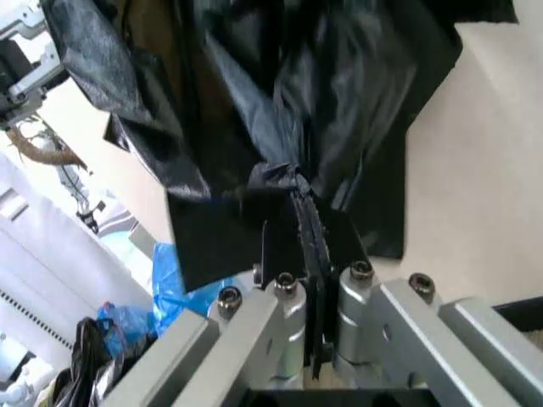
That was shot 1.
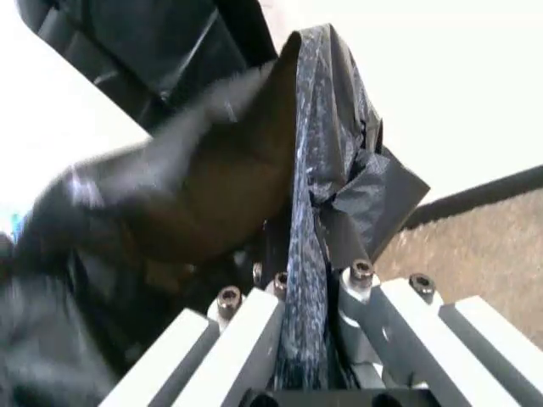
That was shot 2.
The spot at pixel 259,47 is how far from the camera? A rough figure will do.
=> Maybe 0.31 meters.
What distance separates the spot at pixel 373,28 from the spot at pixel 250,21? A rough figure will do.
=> About 0.20 meters, straight-line.
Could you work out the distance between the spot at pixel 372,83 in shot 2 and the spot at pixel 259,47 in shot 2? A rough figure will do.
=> Somewhere around 0.21 meters.
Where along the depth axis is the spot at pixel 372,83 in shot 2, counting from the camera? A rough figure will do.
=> I'd say 0.43 meters.
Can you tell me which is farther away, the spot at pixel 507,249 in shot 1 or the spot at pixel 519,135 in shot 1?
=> That would be the spot at pixel 507,249 in shot 1.
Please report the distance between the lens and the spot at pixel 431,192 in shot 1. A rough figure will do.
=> 0.40 meters or so.
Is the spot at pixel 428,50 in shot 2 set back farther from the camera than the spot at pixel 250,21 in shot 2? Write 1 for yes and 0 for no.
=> 1
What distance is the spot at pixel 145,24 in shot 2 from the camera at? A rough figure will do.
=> That's 0.29 meters.
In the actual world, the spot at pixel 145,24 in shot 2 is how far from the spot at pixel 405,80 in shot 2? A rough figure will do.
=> 0.37 meters
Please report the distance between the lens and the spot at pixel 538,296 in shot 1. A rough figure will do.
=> Its depth is about 0.42 meters.
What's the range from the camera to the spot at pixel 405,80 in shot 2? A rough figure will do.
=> I'd say 0.43 meters.
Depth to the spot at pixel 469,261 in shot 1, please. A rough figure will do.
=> Maybe 0.43 meters.
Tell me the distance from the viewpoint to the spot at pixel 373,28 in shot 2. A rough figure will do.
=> Approximately 0.38 meters.
